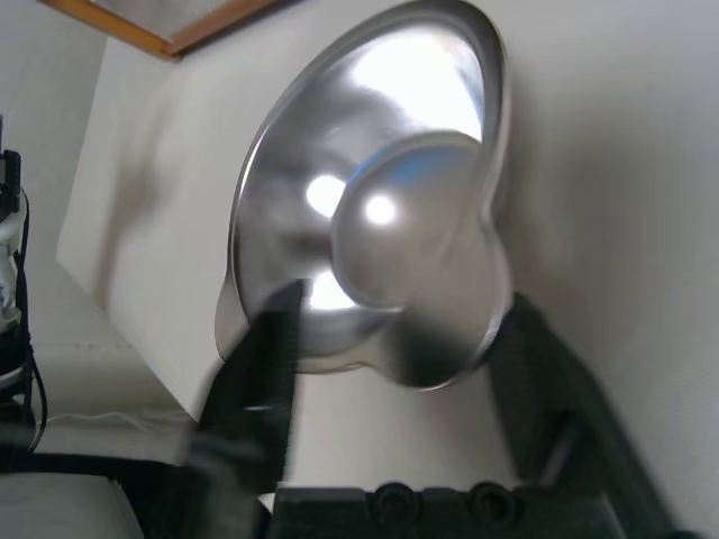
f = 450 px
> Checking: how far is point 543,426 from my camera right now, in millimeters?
Its depth is about 74 mm.
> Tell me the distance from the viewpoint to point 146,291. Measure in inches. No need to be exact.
15 in or so.
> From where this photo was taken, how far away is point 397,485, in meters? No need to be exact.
About 0.06 m.
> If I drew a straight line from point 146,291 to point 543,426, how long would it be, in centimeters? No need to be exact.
Roughly 38 cm in a straight line.
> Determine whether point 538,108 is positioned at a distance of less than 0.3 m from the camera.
Yes.
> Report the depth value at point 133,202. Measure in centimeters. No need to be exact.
Its depth is about 45 cm.
